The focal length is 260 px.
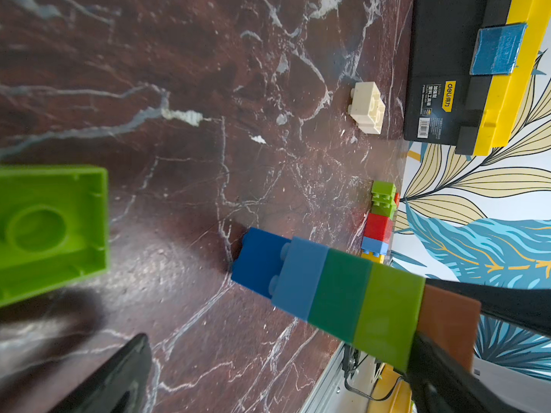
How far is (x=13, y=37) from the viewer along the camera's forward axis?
67mm

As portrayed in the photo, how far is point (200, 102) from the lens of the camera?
11.8 centimetres

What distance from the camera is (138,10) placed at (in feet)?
0.29

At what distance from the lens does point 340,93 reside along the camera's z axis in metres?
0.25

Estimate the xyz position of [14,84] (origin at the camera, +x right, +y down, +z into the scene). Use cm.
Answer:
(-7.0, -3.1, 6.9)

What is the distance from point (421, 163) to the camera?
0.70 meters

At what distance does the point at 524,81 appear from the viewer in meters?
0.41

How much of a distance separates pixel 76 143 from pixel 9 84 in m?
0.02

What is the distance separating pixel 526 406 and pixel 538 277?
17.24 inches

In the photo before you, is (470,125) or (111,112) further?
(470,125)

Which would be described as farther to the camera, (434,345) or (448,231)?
(448,231)

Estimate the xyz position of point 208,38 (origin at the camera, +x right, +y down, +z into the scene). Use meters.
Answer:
(-0.030, -0.072, 0.115)

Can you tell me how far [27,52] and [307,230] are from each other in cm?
20.6

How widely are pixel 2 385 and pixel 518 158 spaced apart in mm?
836

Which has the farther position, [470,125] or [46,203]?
[470,125]

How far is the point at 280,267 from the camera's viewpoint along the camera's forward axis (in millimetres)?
138

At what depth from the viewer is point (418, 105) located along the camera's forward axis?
0.51 metres
